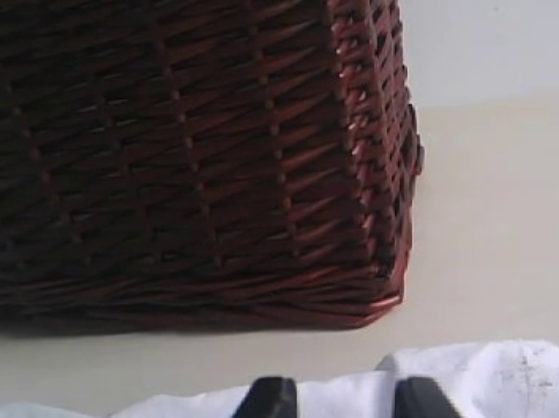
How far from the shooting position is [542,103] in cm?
60.5

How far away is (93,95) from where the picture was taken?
37.9cm

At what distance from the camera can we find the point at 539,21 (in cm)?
59.3

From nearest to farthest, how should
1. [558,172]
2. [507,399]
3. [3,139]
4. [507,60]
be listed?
[507,399] → [3,139] → [558,172] → [507,60]

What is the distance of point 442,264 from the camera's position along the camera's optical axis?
1.475 ft

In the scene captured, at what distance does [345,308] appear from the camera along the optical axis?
0.418m

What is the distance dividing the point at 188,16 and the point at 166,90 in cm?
3.8

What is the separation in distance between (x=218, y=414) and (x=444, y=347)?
0.376 feet

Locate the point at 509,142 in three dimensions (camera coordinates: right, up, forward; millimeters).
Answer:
(168, 49, 560)

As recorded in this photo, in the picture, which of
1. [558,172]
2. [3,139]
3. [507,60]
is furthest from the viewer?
[507,60]

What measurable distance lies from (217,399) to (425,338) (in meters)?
0.110

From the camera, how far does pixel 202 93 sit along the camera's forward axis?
0.368 m

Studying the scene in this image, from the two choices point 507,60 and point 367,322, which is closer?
point 367,322

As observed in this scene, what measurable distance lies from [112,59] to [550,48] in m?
0.379

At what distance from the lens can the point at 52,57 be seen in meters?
0.372

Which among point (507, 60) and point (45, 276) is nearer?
point (45, 276)

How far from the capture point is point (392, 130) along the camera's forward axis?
0.407m

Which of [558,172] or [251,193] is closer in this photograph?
[251,193]

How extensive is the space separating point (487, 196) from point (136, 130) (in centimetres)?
23.9

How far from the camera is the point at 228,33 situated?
1.150 ft

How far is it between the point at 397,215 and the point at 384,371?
0.283ft

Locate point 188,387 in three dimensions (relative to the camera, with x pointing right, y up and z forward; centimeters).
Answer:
(-4.6, -9.2, 40.5)

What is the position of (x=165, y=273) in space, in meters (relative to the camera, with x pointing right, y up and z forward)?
(-0.063, -0.036, 0.434)
